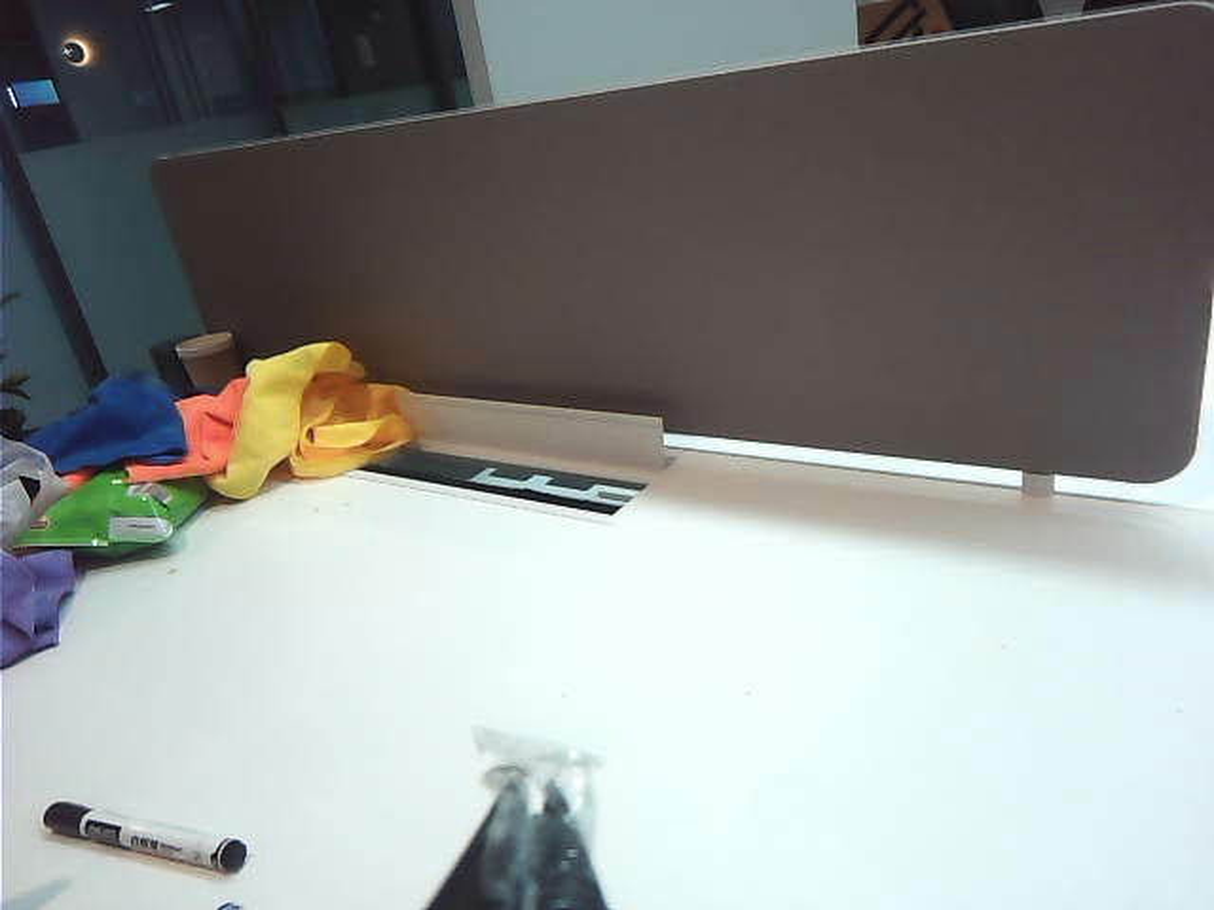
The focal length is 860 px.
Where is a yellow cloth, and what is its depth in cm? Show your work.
Position in the image: (310, 412)
Edges: (236, 432), (399, 388)
Span in the image = √((399 - 236)² + (432 - 388)²) = 169 px
True span ≈ 18.9 cm
Depth = focal length × true span / span in the image = 860 × 18.9 / 169 = 96.2 cm
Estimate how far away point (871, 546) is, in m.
0.66
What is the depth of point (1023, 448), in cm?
67.4
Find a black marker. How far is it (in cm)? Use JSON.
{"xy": [154, 838], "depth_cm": 48.4}
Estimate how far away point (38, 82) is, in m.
2.78
